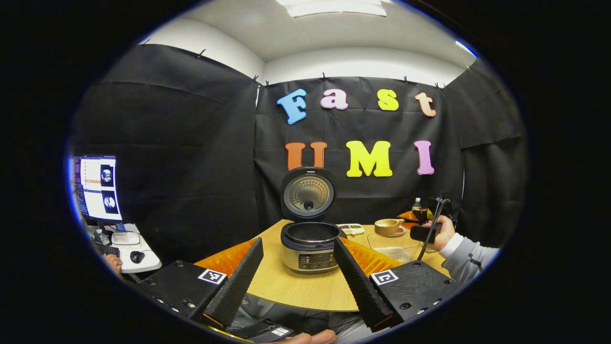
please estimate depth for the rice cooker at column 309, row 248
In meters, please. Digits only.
0.400
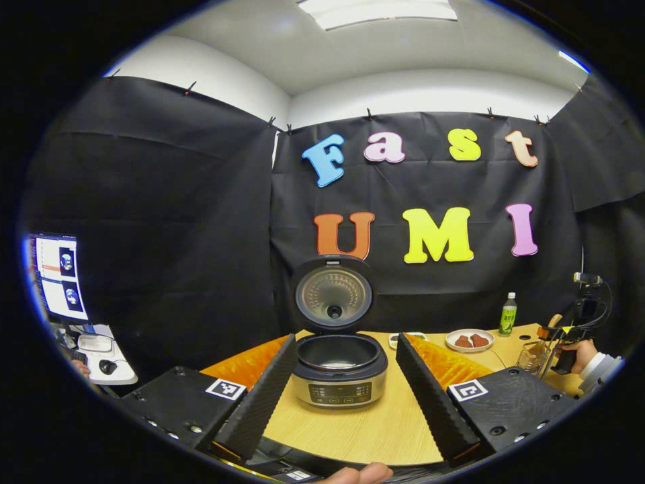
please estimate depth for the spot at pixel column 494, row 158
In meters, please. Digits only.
0.808
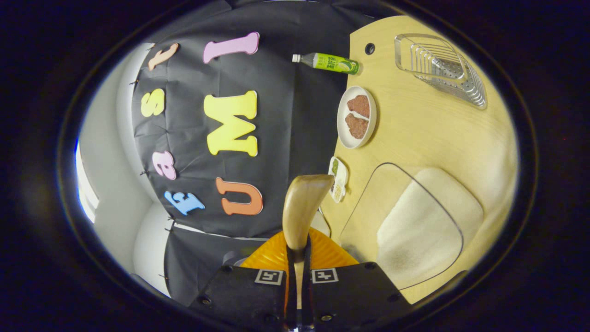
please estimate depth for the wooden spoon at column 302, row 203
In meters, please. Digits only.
0.095
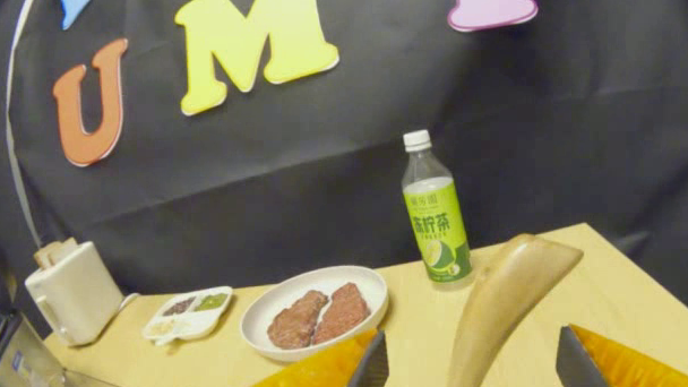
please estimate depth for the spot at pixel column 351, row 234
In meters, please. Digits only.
0.693
